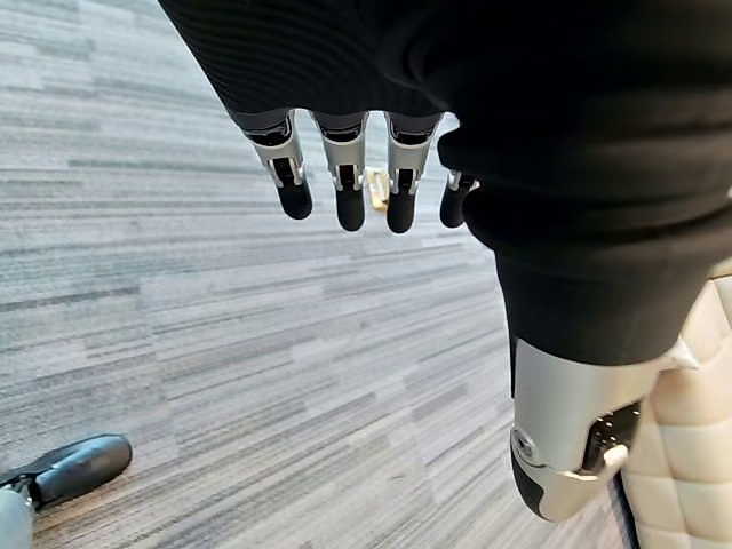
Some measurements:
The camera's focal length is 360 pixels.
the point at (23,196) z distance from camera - 19.5 in
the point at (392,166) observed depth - 6.1 in
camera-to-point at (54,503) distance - 17.1 in
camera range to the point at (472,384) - 38.7 in
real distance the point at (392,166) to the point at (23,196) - 24.1 in
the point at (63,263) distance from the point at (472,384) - 35.7 in
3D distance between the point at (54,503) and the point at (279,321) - 15.2 in
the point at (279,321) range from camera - 26.9 in
